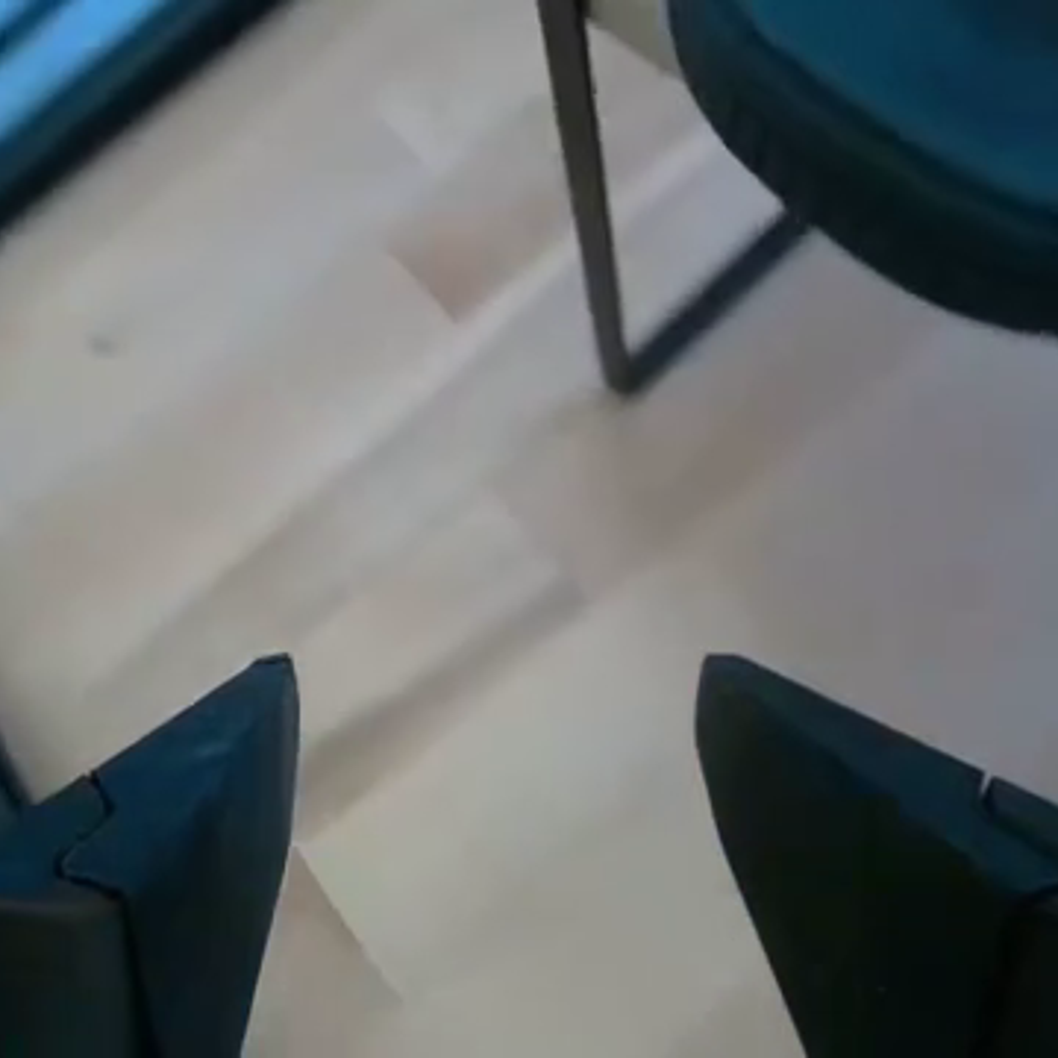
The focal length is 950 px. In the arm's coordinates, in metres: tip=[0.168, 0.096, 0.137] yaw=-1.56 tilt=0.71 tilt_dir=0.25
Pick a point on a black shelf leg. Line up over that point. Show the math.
Black shelf leg: pixel (598, 195)
Going straight down, the gripper lands at: (543, 795)
Offset right in the picture: about 0.020 m
Offset up in the picture: about 0.105 m
Picture right, in the arm's axes = (cos(yaw), sin(yaw)) = (cos(-1.56), sin(-1.56)) = (0.011, -1.000)
Picture up, in the arm's axes = (-sin(yaw), cos(yaw)) = (1.000, 0.011)
Move = offset right * picture right + offset up * picture up = 0.020 * (0.011, -1.000) + 0.105 * (1.000, 0.011) = (0.105, -0.019) m
Goal = tip + move = (0.168, 0.096) + (0.105, -0.019) = (0.273, 0.077) m
Distance to move = sqrt(0.105^2 + (-0.019)^2) = 0.107 m
Lined up before moving (within 0.02 m)? 0.107 >= 0.02, so no
